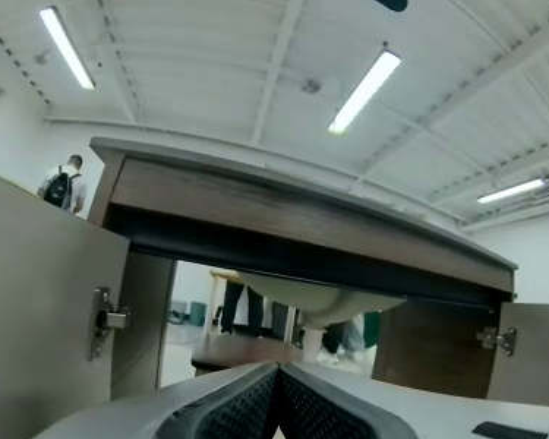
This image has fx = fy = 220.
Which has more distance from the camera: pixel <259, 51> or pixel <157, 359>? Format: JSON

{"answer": "pixel <259, 51>"}

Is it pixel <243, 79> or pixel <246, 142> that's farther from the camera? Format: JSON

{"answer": "pixel <246, 142>"}

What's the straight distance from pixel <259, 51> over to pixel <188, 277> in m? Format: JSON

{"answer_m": 2.62}

